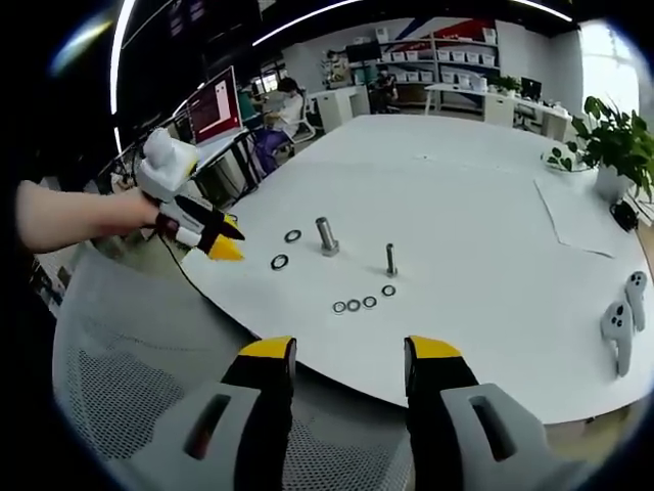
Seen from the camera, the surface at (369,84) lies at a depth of three hundred thirty-five centimetres.
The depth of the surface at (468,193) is forty-one centimetres.
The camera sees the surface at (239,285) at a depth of thirty-six centimetres.
